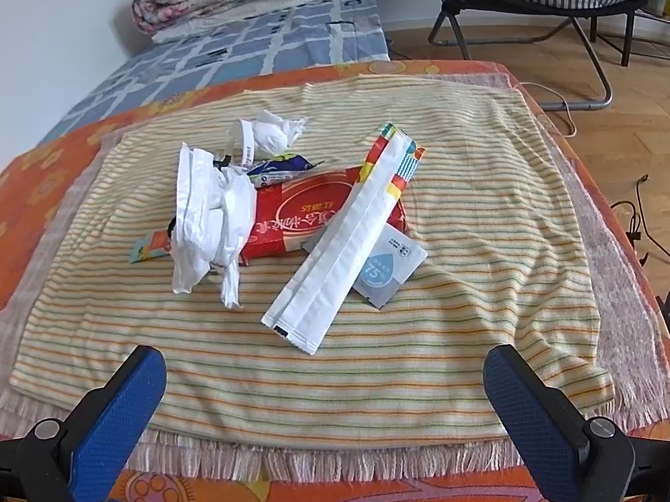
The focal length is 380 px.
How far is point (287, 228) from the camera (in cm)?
30.7
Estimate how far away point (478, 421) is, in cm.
19.8
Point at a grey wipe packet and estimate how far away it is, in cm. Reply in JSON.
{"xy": [392, 273], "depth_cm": 27.3}
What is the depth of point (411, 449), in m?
0.20
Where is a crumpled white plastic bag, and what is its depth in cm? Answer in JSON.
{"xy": [210, 217], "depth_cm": 23.3}
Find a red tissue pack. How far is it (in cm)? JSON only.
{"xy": [309, 217], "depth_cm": 31.1}
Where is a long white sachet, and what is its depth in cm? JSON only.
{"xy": [346, 236], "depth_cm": 27.6}
